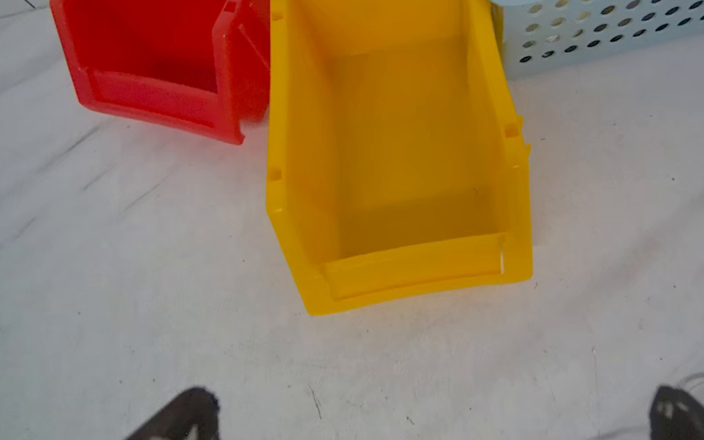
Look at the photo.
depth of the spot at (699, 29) 24.6 cm.
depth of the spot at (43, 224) 34.5 cm.
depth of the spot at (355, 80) 31.2 cm.
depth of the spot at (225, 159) 32.5 cm.
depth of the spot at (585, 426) 22.6 cm.
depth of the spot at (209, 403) 10.0 cm.
